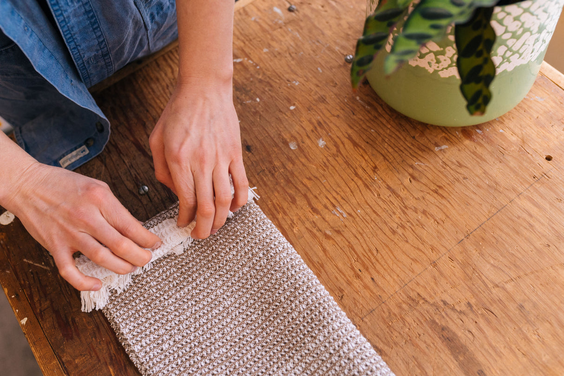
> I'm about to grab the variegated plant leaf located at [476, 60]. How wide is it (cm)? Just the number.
3.9
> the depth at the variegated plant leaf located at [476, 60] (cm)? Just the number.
51.2
